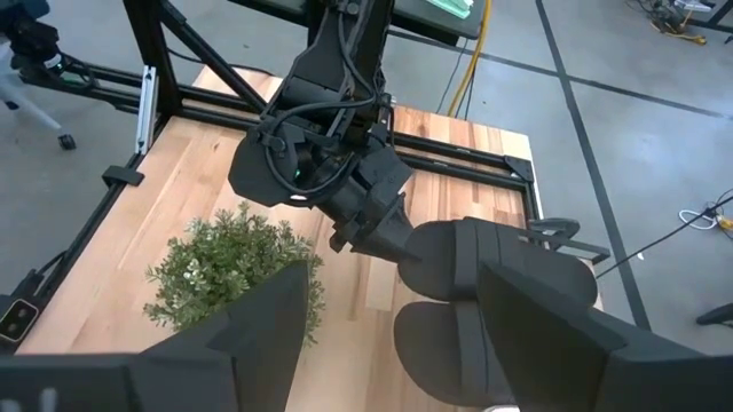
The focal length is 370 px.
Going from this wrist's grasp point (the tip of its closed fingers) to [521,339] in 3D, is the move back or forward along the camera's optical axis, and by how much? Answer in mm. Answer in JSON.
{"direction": "back", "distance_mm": 26}

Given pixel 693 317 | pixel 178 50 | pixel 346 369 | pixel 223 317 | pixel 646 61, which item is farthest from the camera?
pixel 646 61

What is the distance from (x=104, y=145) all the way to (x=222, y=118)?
1.332 metres

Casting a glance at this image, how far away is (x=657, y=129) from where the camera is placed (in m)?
2.612

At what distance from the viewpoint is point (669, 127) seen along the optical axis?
265.4cm

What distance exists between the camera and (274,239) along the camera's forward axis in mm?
404

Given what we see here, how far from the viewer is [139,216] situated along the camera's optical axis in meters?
0.595

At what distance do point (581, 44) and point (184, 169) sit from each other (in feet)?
11.953

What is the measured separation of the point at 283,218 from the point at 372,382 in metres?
0.300

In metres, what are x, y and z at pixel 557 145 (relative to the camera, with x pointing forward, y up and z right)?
(2.305, 0.393, 1.220)

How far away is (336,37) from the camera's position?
0.362 metres

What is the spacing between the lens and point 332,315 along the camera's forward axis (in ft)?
1.829

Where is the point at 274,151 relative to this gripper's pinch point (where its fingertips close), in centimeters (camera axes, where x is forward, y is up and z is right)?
(21.7, 6.9, -8.8)

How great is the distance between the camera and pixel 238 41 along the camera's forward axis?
2.323 metres

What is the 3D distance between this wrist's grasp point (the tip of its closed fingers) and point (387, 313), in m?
0.488

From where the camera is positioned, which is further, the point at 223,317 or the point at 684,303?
the point at 684,303

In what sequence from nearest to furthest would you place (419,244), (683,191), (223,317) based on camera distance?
(223,317) → (419,244) → (683,191)

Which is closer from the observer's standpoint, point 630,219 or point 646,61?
point 630,219

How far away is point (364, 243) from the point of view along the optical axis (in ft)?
1.382

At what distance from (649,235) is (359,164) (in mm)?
2257

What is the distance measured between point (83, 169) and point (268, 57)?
1.209 m

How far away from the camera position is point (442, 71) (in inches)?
100.48

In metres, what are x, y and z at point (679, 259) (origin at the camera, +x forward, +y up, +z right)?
(1.919, -0.266, 1.665)

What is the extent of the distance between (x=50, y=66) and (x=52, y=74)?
15mm

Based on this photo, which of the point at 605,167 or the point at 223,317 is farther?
the point at 605,167

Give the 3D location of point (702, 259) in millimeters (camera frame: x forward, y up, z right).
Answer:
(1946, -269, 1809)

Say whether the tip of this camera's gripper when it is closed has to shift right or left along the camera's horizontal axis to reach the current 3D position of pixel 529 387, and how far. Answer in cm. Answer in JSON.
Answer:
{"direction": "right", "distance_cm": 2.6}
